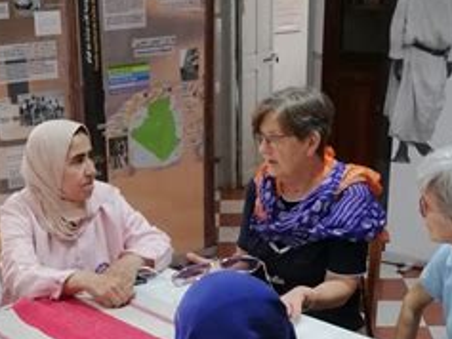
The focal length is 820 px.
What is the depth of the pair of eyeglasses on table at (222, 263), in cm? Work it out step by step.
Opposite edges: (173, 273), (267, 273)
True size ~ 24.6 cm
Size in pixels = 267 - 173 = 94 px
Distance from the camera = focal length * true size / size in pixels = 820 * 24.6 / 94 = 214.6 cm
